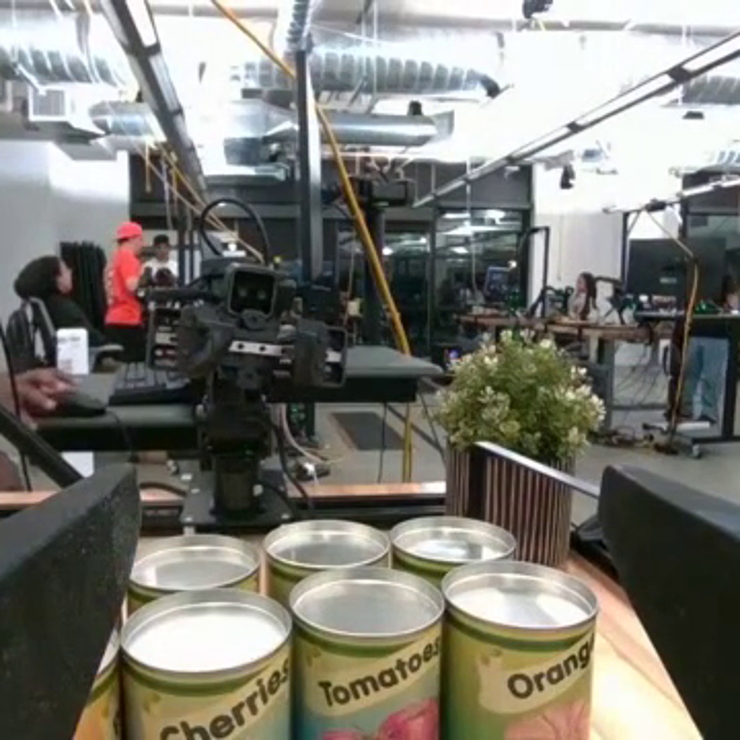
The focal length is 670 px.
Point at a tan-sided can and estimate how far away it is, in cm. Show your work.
Position in the image: (521, 607)
Endpoints: (447, 650), (593, 650)
Span in pixels = 593 - 447 = 146 px
Real span ≈ 6.0 cm
Distance = focal length · real span / span in pixels = 670 · 6.0 / 146 = 27.5 cm
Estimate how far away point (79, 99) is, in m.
4.840
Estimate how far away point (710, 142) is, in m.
5.128
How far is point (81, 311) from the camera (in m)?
3.670
